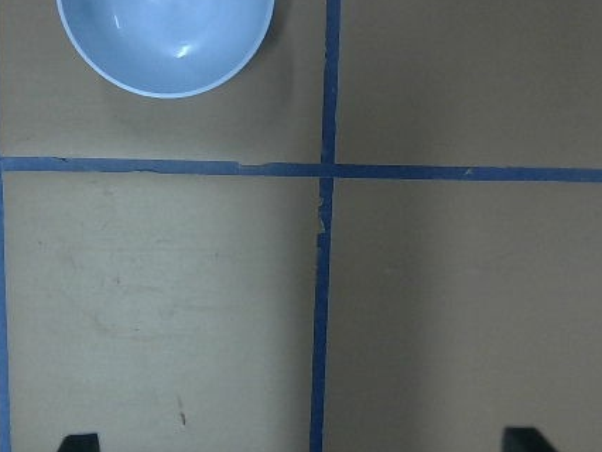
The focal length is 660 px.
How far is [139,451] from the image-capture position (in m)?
0.507

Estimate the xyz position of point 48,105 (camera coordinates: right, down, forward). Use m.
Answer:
(-0.180, -0.087, 0.455)

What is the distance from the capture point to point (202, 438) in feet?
1.671

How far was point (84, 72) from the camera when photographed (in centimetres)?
45.3

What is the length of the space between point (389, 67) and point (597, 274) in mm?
220

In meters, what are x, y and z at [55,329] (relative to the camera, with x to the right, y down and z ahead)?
(-0.186, 0.079, 0.485)

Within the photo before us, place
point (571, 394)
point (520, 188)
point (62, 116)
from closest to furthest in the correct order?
point (62, 116)
point (520, 188)
point (571, 394)

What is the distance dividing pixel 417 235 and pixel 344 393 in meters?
0.134

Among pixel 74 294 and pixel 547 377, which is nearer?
pixel 74 294

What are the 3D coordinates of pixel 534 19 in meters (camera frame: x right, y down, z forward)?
(0.163, -0.145, 0.471)

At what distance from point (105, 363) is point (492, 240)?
30.5cm

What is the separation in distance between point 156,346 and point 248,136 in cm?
17.4

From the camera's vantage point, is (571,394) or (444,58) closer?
(444,58)

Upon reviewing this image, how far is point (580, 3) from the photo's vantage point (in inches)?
18.56

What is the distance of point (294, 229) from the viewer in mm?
485

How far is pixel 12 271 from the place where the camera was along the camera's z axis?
474 millimetres

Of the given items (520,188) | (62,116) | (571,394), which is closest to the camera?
(62,116)

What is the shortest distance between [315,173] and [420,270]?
10.7cm

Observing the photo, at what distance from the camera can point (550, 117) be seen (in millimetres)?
485

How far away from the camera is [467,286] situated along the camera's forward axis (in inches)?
19.80

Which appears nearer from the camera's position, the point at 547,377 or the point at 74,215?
the point at 74,215

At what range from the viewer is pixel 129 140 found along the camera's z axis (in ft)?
1.522

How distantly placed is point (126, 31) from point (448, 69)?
22.7cm
